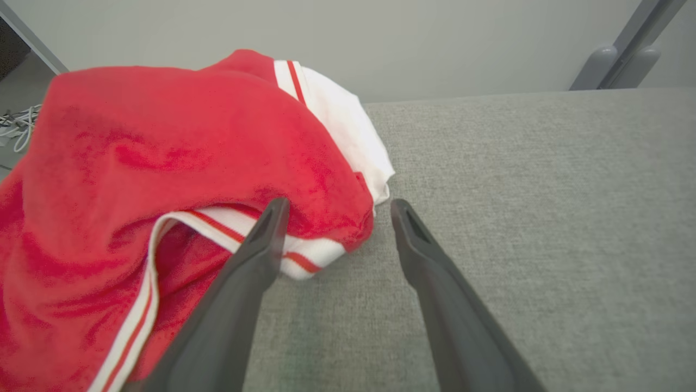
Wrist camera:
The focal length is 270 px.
What's the distance to the grey cloth-covered table @ (x=543, y=218) from the camera position? A rough figure will do. Reply in plain English.
It's roughly 13 cm from the lens.
Tell me how far into the scene the garment @ (x=162, y=136) sits, measured from the camera. A rough figure will do. Reply in plain English.
I'd estimate 12 cm.
Nearer to camera: the point at (x=536, y=311), or the point at (x=346, y=70)? Reply in plain English.
The point at (x=536, y=311) is in front.
farther from camera: the point at (x=70, y=23) than the point at (x=293, y=320)? Return a boolean.
True
If I'm looking through this camera, how far away is the point at (x=553, y=283)? A rough figure will do. Reply in plain English.
Roughly 11 cm from the viewpoint.
Which is at less depth: the point at (x=222, y=74) or the point at (x=89, y=282)? Reply in plain English.
It looks like the point at (x=89, y=282) is nearer.
